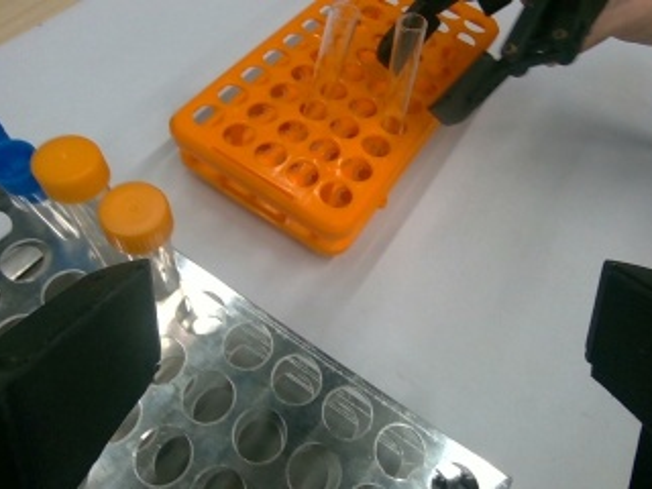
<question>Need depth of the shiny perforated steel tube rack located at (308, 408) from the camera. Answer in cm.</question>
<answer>16.5 centimetres</answer>
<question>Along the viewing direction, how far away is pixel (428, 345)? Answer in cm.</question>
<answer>26.1 centimetres</answer>
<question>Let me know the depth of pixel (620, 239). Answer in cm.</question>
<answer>31.6 centimetres</answer>
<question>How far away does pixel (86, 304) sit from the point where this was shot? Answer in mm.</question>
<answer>69 millimetres</answer>
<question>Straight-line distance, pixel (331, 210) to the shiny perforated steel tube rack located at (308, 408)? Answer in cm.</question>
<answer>10.8 centimetres</answer>
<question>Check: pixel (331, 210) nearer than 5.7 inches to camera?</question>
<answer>No</answer>
